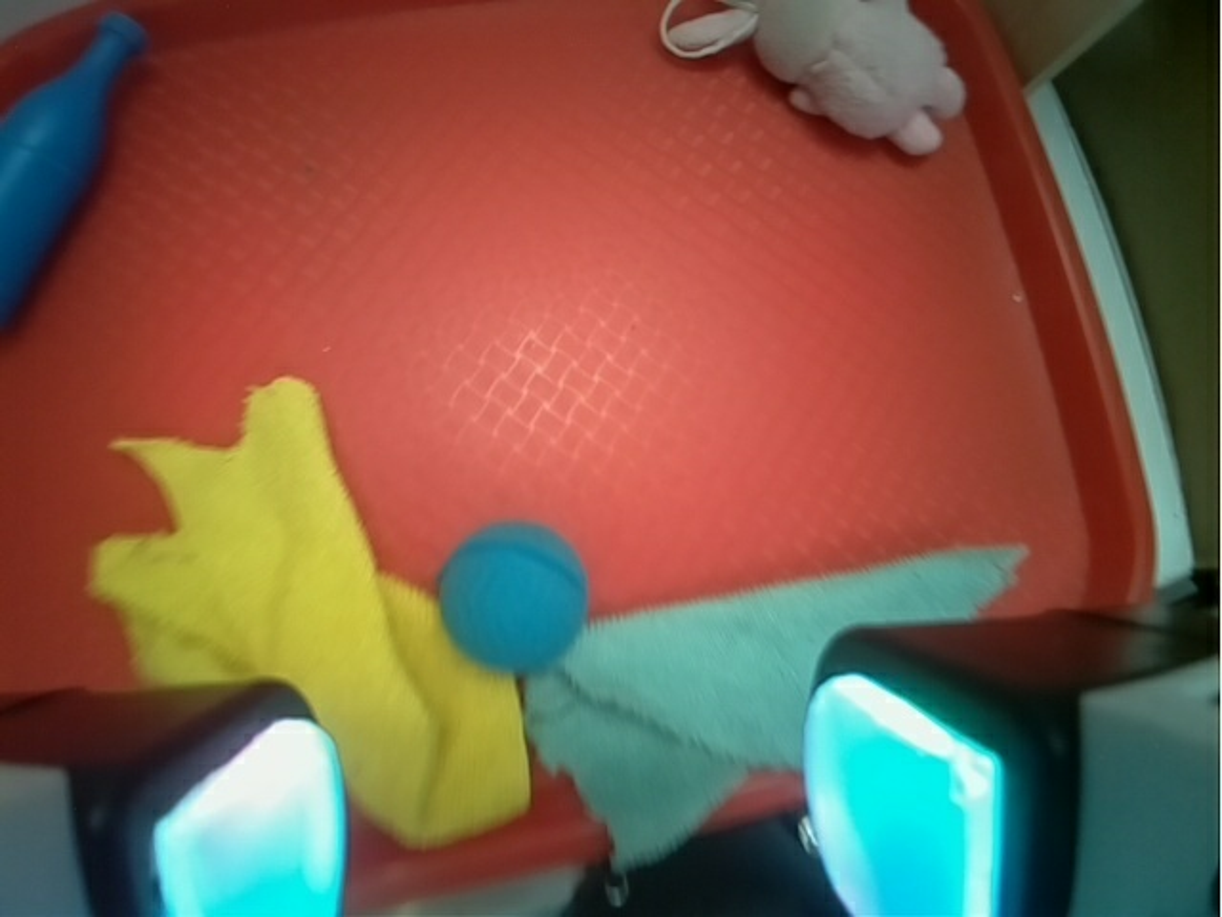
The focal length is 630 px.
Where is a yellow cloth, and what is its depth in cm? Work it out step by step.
Location: (304, 575)
Edges: (163, 439), (439, 843)
Size in pixels = sqrt((439 - 163)**2 + (843 - 439)**2) = 489 px
Real size ~ 14.7 cm
Depth = focal length * real size / size in pixels = 630 * 14.7 / 489 = 18.9 cm
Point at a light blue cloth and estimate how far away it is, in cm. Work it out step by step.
Location: (764, 660)
Edges: (569, 775), (928, 554)
Size in pixels = sqrt((928 - 569)**2 + (775 - 554)**2) = 422 px
Real size ~ 13.9 cm
Depth = focal length * real size / size in pixels = 630 * 13.9 / 422 = 20.8 cm
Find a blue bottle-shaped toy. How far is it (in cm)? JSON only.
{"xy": [54, 163], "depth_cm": 17.2}
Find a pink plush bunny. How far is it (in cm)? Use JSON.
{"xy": [848, 58], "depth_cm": 20.9}
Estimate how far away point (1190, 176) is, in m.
0.219
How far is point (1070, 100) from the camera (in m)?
0.260
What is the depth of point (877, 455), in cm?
21.9
